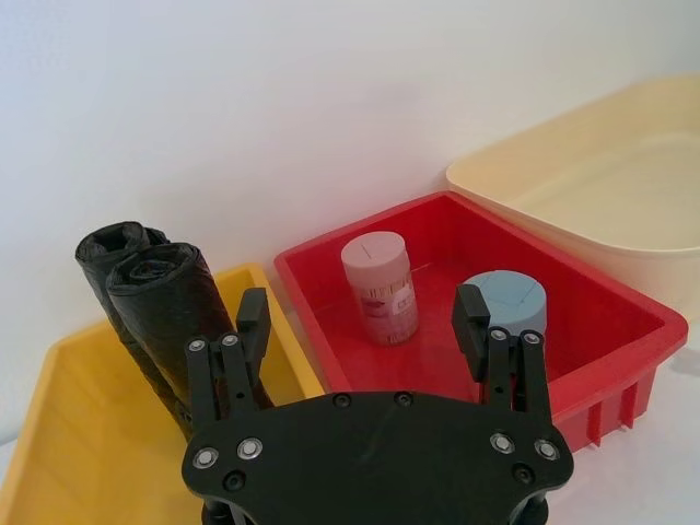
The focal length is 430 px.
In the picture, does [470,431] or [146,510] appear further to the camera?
[146,510]

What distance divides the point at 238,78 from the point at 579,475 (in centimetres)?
36.0

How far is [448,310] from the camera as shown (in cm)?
36.7

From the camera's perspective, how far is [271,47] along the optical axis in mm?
356

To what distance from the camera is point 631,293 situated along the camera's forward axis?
24.4cm

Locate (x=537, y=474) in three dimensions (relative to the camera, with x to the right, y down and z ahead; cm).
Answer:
(4.0, 4.7, 9.1)

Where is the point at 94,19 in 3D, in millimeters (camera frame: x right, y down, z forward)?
(-184, -170, 306)

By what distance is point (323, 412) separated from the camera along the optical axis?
105 mm

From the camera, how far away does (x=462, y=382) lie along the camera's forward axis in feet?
0.989

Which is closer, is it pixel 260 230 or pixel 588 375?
pixel 588 375

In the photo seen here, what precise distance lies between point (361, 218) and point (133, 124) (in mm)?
217

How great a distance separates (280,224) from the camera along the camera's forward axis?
0.405 m

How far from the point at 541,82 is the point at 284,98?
0.286 metres

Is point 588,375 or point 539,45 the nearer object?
point 588,375

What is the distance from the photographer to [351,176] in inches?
16.39

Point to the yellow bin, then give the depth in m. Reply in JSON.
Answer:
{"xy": [66, 428], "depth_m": 0.295}

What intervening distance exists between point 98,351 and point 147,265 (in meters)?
0.194

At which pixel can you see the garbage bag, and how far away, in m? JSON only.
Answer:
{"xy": [167, 294], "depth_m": 0.189}

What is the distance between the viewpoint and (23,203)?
0.318 meters
